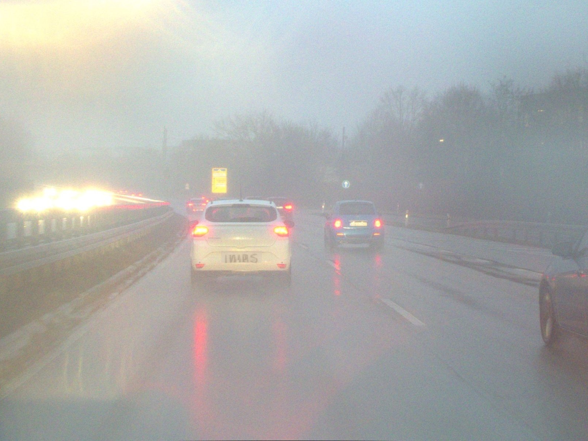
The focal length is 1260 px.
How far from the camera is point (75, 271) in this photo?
938 inches

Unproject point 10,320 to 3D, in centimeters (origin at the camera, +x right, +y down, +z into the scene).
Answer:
(-335, 117, 1481)

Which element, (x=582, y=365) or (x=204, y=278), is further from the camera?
(x=204, y=278)

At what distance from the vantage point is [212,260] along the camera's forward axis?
2019cm

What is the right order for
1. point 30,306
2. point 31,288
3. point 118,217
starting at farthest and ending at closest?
point 118,217, point 31,288, point 30,306

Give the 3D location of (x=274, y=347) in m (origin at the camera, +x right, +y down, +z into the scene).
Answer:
(-0.31, 2.04, 20.27)

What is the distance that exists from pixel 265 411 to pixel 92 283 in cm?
392

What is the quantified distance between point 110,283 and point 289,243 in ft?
10.8

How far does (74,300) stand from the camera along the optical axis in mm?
17932

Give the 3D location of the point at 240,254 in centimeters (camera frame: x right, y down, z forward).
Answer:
(-86, 53, 2019)

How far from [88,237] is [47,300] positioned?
784 cm

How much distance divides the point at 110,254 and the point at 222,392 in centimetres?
989

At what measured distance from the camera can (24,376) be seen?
1078 centimetres

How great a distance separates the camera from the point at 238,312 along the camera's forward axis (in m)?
20.1

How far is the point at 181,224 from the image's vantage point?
20258 millimetres

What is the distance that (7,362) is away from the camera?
1161cm

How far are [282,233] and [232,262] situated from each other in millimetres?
927

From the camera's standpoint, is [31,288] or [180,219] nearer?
[31,288]

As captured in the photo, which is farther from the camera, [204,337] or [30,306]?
[204,337]

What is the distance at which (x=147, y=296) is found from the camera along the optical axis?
20133 millimetres

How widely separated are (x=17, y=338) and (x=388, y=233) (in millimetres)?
24059

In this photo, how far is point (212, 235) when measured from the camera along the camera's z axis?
2023 centimetres

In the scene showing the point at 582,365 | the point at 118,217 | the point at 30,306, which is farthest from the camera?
the point at 118,217
